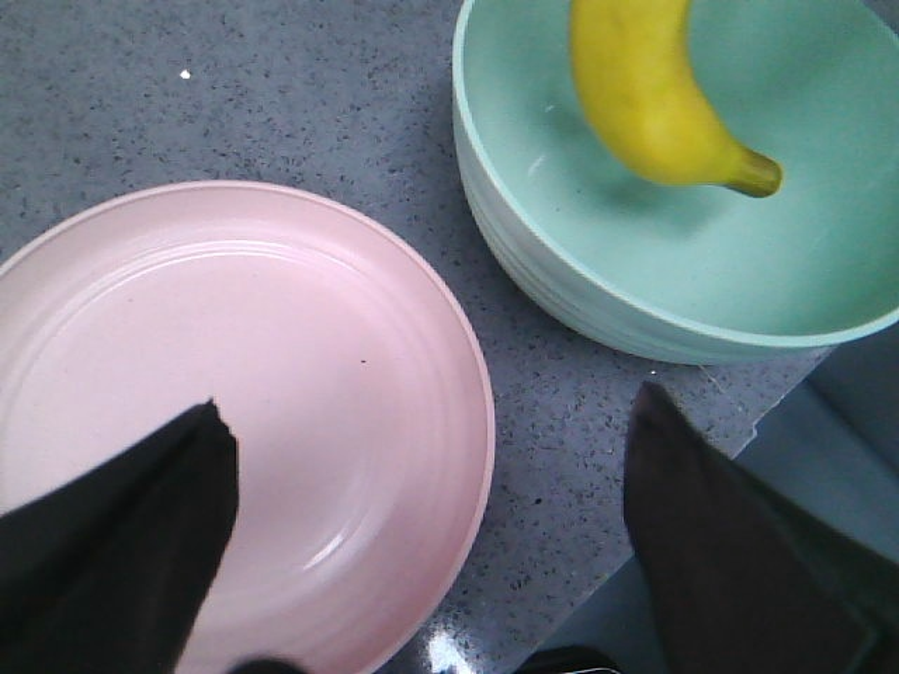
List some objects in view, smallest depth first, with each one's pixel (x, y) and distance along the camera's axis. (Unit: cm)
1. yellow banana: [637, 87]; 24.7 cm
2. pink plate: [351, 384]; 27.6 cm
3. mint green bowl: [704, 274]; 30.8 cm

